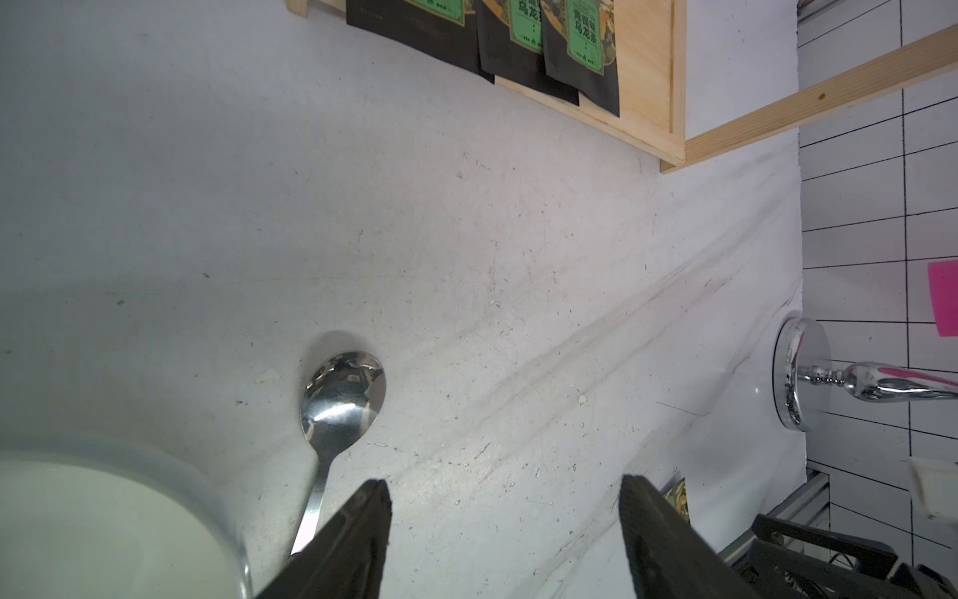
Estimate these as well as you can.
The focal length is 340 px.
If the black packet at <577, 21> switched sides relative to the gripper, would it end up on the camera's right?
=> No
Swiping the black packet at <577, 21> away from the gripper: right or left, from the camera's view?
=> Right
